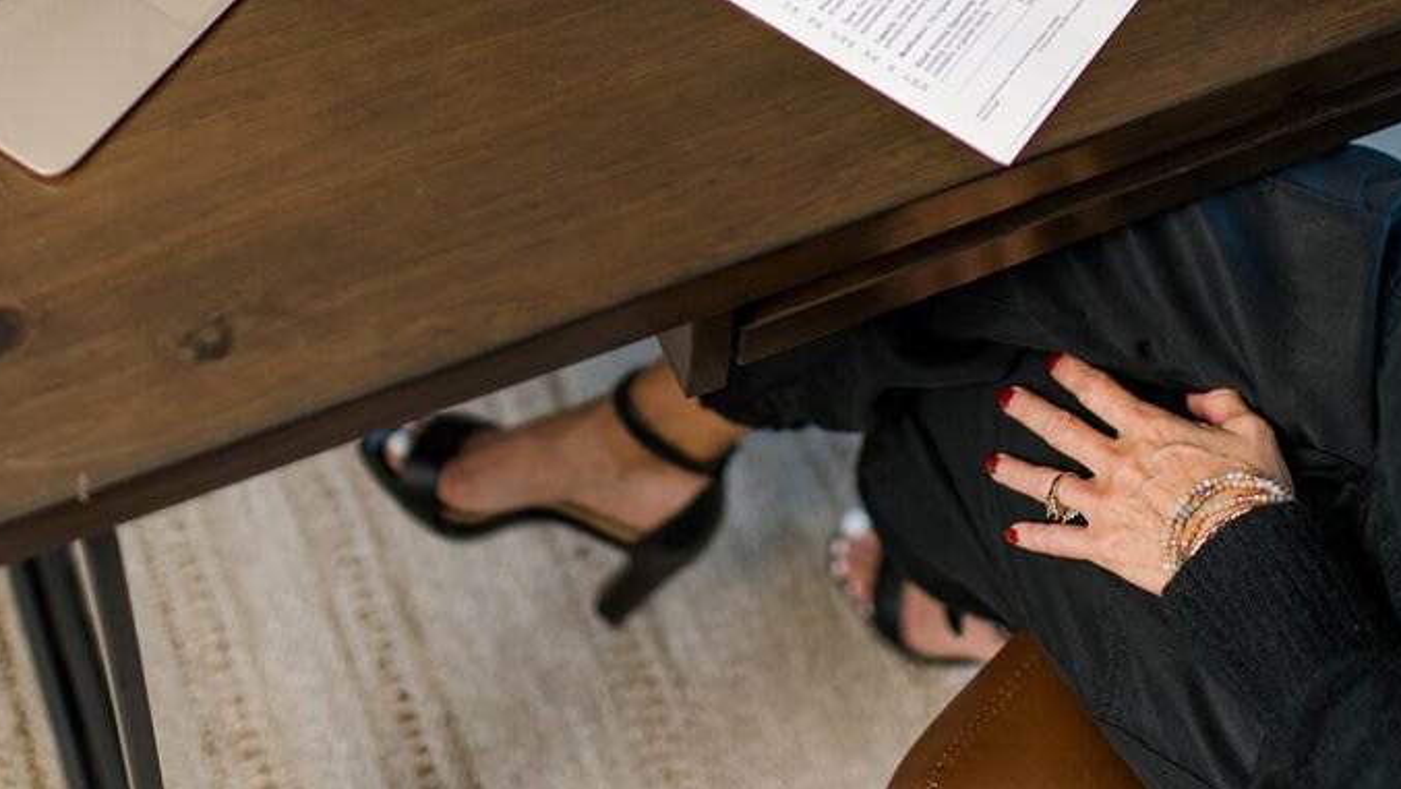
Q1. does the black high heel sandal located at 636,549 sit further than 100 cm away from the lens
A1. yes

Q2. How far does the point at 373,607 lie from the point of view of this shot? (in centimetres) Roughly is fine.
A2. 165 cm

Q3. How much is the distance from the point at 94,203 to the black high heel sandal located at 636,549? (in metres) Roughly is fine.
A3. 0.61 m

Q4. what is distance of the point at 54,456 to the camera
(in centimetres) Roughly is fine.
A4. 103 cm

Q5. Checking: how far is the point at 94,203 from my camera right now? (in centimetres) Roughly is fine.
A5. 108 cm

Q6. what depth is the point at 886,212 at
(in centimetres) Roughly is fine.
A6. 110 cm

